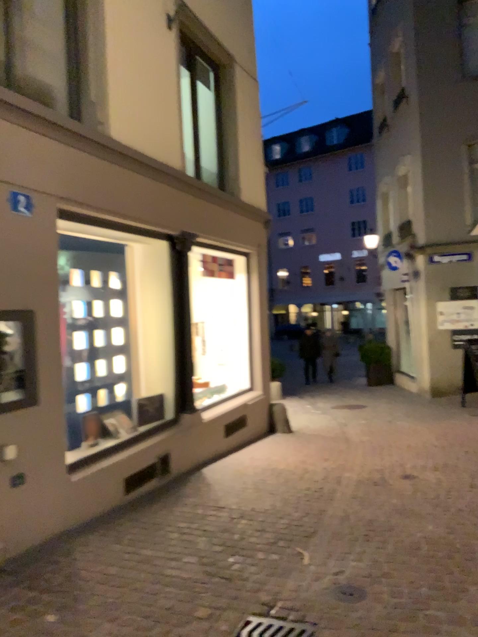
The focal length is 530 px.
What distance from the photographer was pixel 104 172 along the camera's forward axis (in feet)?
14.4

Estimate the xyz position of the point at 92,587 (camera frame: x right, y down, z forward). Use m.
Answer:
(-0.83, 1.57, 3.02)

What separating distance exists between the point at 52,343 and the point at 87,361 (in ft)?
3.73

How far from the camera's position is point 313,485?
500cm

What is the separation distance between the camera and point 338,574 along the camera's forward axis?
3.13 metres

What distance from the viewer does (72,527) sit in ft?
12.8

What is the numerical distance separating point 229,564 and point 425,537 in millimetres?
1380

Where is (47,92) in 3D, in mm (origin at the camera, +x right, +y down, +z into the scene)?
(-1503, -1731, 4191)

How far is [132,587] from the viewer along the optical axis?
119 inches

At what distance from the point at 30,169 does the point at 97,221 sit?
86 centimetres

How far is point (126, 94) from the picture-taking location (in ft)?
15.5

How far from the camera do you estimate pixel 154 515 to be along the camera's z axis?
420cm

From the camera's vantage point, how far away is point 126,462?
4633mm

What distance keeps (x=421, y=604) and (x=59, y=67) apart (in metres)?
4.52

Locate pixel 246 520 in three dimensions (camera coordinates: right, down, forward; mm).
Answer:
(65, 1597, 4070)

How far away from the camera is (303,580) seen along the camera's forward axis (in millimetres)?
3084

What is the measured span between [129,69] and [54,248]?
6.48 ft
